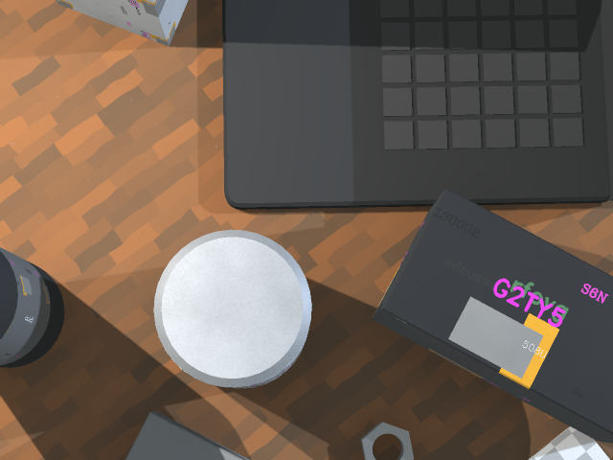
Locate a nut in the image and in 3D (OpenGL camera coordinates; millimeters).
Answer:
(386, 429), at (43, -108, -646)

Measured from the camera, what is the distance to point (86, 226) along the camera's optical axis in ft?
2.207

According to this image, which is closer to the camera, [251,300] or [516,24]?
[251,300]

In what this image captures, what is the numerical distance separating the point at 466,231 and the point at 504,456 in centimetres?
14.1

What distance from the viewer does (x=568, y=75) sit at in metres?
0.675

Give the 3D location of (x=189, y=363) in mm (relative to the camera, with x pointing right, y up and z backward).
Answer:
(-54, -62, -554)

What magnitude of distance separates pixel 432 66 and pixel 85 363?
0.836 feet

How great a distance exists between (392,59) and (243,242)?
0.171 meters

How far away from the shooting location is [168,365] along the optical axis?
2.175 feet

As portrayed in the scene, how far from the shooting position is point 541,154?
0.669 meters

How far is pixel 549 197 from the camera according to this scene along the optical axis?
666mm

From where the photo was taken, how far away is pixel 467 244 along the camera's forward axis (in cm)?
59.6

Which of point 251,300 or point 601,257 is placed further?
point 601,257

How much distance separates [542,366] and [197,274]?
17.5 cm

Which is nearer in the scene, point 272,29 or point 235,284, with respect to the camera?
point 235,284

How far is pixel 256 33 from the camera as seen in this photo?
0.677m

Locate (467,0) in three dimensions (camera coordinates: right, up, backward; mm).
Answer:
(92, 130, -680)

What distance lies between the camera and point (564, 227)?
26.62 inches
